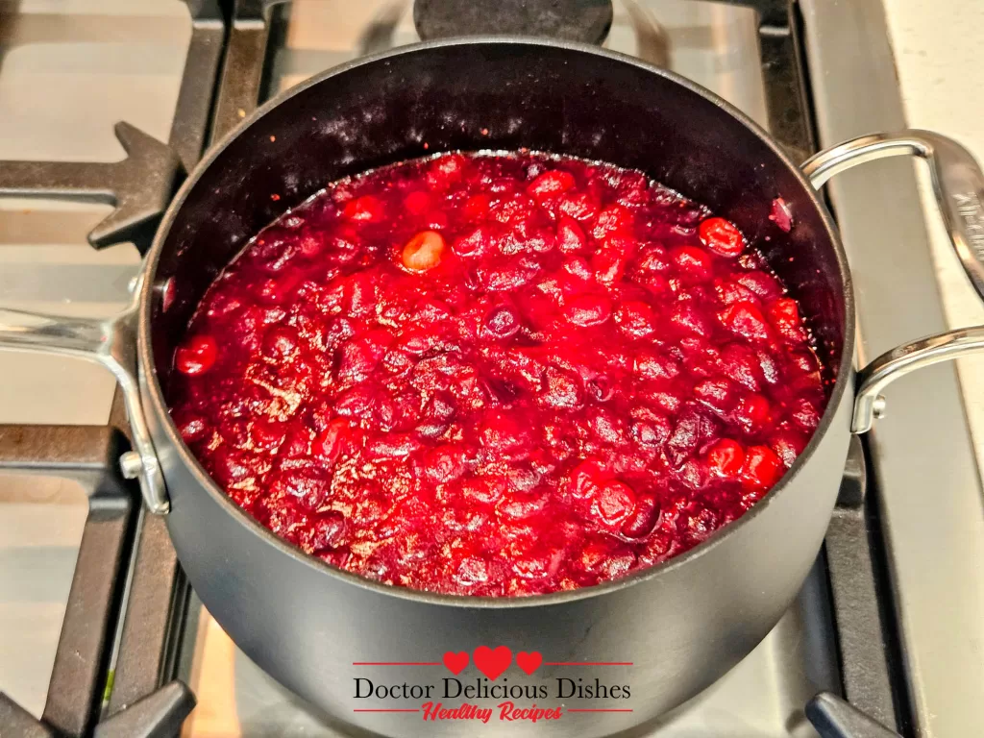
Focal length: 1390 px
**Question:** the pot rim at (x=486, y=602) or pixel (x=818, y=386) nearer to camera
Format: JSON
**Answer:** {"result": "pot rim at (x=486, y=602)"}

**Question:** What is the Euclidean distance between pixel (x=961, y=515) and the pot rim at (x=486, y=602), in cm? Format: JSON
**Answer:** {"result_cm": 22.8}

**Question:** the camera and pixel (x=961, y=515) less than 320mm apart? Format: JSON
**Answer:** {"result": false}

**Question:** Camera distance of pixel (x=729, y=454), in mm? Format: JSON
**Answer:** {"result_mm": 497}

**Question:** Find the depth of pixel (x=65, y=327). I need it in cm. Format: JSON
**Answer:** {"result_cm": 43.9}

